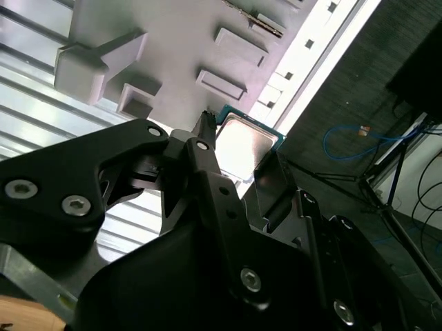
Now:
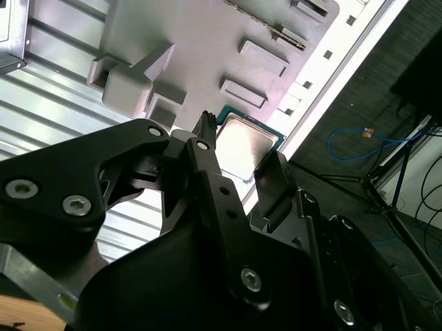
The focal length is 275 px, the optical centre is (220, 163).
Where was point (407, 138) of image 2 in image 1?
[403, 136]
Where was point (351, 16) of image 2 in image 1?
[332, 3]
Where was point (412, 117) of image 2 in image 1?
[408, 115]
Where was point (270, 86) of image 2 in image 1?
[249, 77]
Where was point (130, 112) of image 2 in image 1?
[85, 98]
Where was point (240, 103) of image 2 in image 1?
[218, 95]
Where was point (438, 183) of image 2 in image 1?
[435, 181]
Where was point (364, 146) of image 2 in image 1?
[360, 145]
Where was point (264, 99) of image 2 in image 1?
[243, 91]
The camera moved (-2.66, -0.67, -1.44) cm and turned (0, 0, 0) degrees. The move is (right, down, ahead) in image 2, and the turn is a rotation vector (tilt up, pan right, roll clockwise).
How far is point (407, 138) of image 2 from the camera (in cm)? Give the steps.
Match in image 1: (403, 136)
Lens distortion: small
Corrected for the turn = (403, 136) rotated by (0, 0, 0) degrees = (403, 136)
Parallax in x = 403 - 407 = -4 px, too small to triangulate
Estimated depth ≈ 104.3 cm
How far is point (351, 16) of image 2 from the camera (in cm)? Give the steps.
Match in image 1: (332, 3)
Lens distortion: small
Corrected for the turn = (332, 3) rotated by (0, 0, 0) degrees = (332, 3)
Parallax in x = 332 - 351 = -19 px
Pixels from centre = 332 - 220 = 112 px
Depth = (focal length · move right - pixels from centre · move ahead) / parallax = (275 · (-2.66) - 112 · (-1.44)) / (-19) = (-731.5 - (-161.28)) / (-19) = -570.22 / (-19) = 30.0 cm
